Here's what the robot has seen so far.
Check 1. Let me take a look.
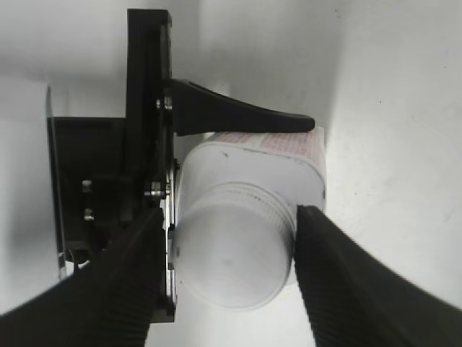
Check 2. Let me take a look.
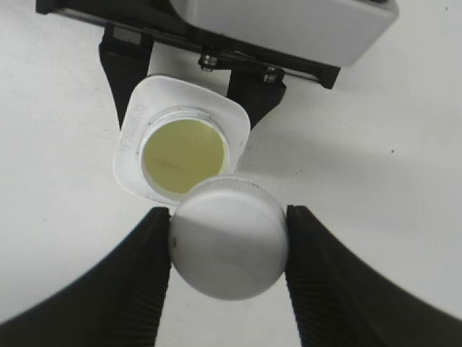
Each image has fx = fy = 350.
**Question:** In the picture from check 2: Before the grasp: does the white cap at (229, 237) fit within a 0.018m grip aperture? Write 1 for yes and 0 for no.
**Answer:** 0

